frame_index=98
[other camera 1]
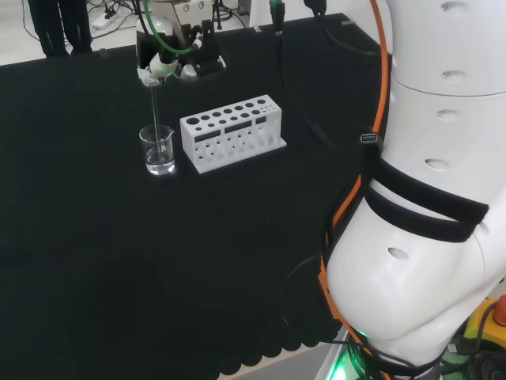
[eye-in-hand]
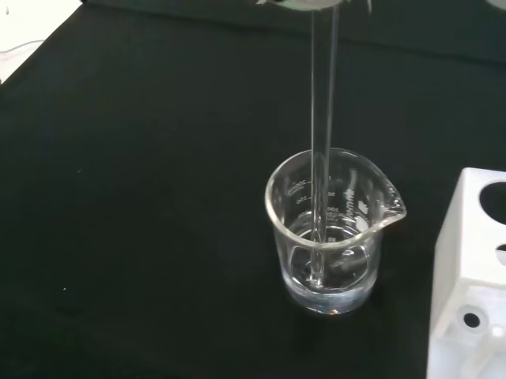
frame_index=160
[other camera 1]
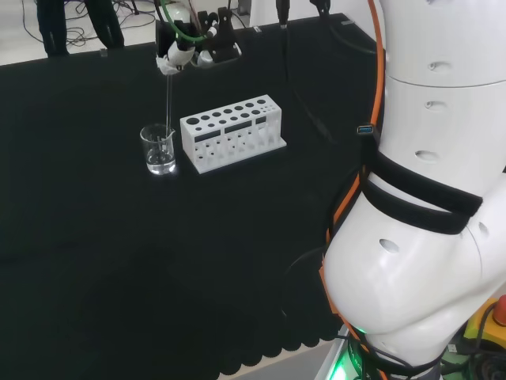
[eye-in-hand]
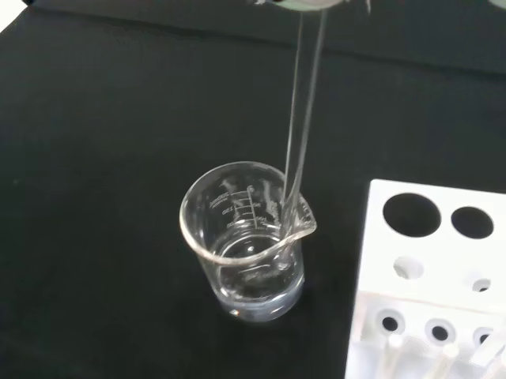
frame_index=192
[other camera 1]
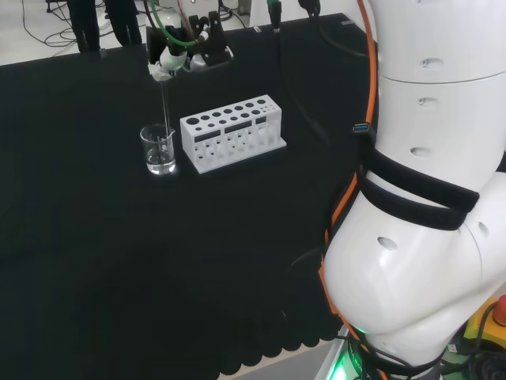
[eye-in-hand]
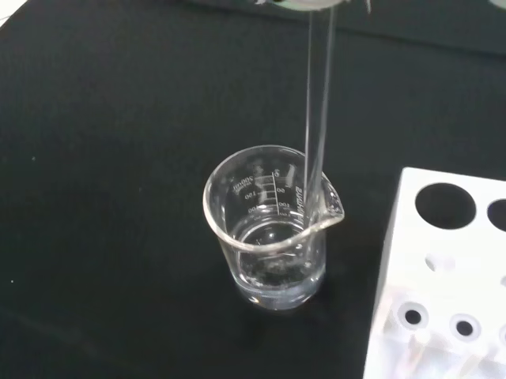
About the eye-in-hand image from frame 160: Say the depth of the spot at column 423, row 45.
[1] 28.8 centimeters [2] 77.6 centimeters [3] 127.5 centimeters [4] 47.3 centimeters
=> [4]
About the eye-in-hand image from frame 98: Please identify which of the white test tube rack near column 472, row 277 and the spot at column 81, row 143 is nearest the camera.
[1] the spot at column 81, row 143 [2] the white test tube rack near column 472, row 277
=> [2]
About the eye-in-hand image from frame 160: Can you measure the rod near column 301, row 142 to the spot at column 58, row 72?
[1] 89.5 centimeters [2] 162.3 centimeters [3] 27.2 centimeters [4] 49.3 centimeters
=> [3]
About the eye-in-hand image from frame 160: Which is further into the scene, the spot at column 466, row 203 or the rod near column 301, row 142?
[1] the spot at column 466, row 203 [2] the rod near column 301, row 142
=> [2]
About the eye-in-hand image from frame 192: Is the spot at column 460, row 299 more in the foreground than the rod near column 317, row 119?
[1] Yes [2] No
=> [1]
